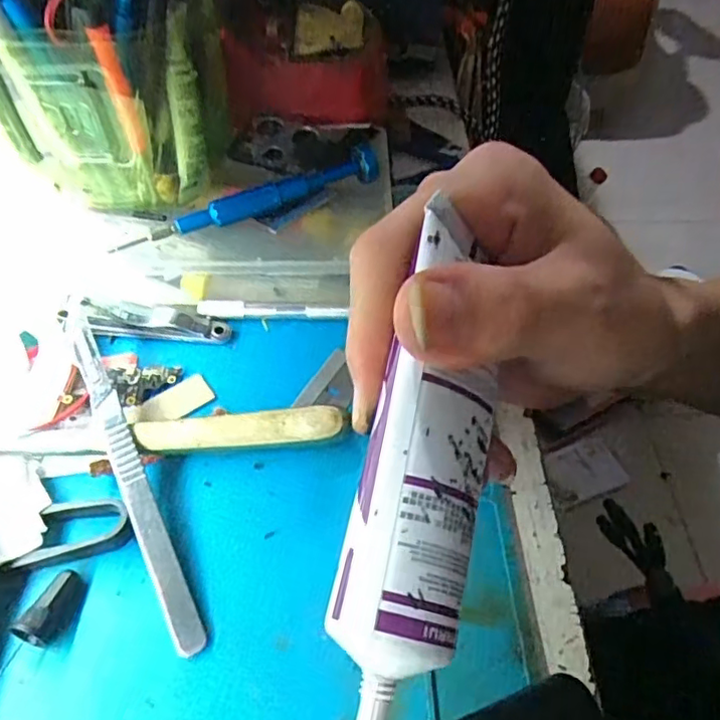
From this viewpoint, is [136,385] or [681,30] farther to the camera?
[681,30]

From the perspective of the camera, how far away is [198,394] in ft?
0.781

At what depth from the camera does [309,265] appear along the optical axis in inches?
9.77

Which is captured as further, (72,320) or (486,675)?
(72,320)

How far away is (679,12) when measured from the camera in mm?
2239

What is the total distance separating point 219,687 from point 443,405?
10.9 centimetres

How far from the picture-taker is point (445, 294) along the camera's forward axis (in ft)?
0.439

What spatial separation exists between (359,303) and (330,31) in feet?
0.734

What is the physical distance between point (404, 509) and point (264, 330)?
14.8 cm

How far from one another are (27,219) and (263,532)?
0.170 meters

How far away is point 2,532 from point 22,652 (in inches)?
1.49

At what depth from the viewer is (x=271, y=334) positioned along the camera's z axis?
0.260 m

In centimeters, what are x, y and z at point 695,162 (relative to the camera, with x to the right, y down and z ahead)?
(101.1, -59.6, 181.6)

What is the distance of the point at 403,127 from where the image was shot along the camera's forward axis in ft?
1.164

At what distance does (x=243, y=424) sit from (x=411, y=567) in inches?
4.16

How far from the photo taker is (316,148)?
0.955ft

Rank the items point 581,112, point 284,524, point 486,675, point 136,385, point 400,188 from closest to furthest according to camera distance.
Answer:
point 486,675 → point 284,524 → point 136,385 → point 400,188 → point 581,112

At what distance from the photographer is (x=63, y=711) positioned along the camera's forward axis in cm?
17.1

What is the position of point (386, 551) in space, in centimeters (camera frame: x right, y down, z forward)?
(0.6, 4.1, 12.8)

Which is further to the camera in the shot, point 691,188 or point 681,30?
point 681,30

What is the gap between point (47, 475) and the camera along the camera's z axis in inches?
8.49

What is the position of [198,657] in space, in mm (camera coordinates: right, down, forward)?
(-48, 88, 179)

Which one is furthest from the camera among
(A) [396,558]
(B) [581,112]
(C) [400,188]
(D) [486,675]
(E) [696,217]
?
(E) [696,217]
